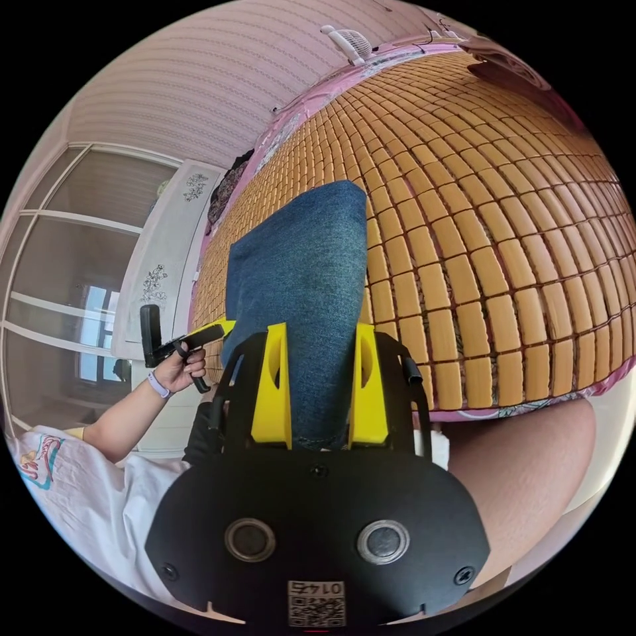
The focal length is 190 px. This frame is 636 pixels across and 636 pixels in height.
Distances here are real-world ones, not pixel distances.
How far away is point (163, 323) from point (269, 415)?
1.253 m

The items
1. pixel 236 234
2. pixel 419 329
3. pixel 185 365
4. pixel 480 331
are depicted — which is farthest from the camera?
pixel 236 234

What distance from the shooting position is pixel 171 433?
86.5 cm

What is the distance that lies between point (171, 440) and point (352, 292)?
148.8cm

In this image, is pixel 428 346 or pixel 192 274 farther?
pixel 192 274

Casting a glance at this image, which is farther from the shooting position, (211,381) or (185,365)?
(211,381)

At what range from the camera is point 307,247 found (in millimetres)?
160

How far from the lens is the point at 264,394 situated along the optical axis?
73 millimetres

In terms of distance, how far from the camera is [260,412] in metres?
0.066

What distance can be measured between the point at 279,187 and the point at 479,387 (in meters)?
0.500

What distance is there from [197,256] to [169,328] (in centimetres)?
53.4

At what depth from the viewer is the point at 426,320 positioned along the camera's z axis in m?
0.121

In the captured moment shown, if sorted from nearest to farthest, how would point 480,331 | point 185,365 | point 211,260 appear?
point 480,331, point 185,365, point 211,260

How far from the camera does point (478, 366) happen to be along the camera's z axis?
9.2 centimetres

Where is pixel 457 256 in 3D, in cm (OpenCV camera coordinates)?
(9.9, -4.9, 10.8)

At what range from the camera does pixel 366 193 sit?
17.4 centimetres

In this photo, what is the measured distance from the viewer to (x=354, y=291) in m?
0.136

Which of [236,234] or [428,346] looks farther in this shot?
[236,234]

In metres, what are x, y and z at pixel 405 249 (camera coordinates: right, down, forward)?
(0.070, -0.063, 0.138)

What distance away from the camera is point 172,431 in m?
0.876

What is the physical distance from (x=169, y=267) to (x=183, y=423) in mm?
1038

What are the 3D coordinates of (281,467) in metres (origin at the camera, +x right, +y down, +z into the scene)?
(-0.011, 0.042, 0.044)

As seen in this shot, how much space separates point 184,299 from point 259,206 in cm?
92.5
